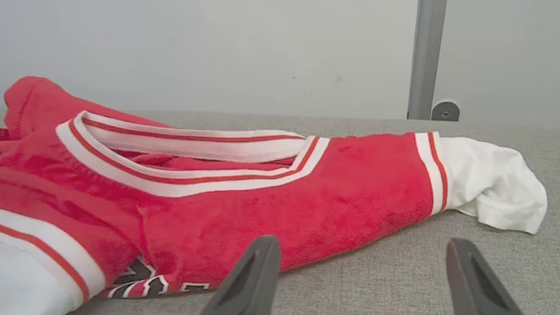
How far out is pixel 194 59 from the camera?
62.6 centimetres

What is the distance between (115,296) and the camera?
251 mm

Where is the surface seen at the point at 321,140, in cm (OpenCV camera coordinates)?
(3.1, -1.2, 31.4)

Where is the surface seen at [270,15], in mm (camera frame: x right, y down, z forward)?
(-11, -185, 575)

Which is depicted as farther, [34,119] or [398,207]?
[34,119]

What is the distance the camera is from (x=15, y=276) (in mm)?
221

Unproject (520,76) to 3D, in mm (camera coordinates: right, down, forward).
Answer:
(354, -122, 586)

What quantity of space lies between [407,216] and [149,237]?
5.98 inches

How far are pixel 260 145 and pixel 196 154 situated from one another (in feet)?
0.14

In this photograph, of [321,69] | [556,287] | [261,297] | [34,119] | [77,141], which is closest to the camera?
[261,297]

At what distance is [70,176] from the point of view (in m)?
0.27

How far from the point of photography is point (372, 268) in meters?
0.26

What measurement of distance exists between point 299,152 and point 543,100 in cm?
49.3

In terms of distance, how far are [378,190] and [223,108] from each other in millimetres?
433

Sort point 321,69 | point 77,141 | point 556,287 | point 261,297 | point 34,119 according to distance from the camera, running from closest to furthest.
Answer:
point 261,297, point 556,287, point 77,141, point 34,119, point 321,69

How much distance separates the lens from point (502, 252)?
0.846 ft

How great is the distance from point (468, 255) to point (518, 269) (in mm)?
194

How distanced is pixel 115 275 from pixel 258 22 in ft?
1.38

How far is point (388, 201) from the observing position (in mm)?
260

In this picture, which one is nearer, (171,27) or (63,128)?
(63,128)

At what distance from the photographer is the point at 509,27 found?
552 millimetres

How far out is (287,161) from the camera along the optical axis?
308 millimetres

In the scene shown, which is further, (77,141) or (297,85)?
(297,85)
